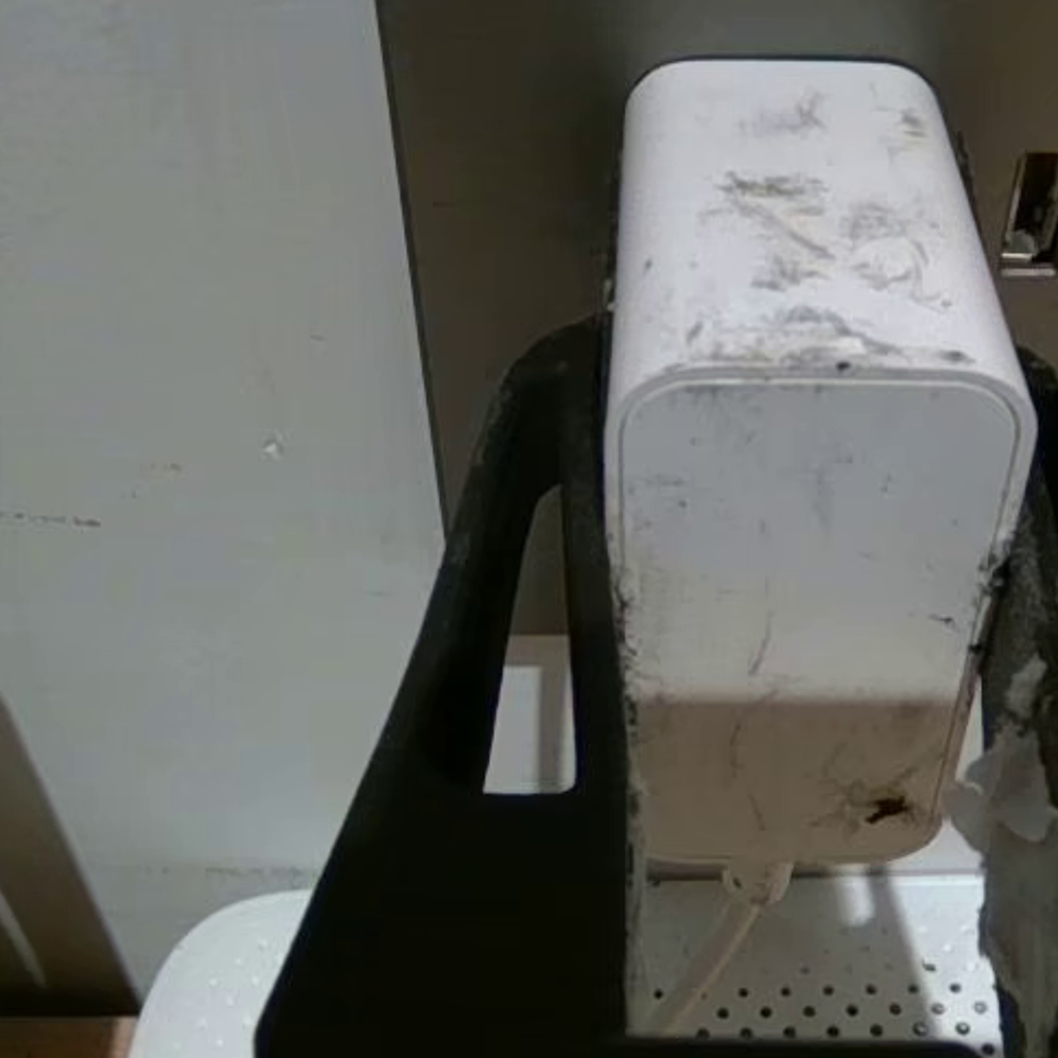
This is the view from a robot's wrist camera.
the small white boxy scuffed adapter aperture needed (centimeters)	3
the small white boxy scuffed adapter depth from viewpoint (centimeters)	10
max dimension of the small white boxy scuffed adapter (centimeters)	7
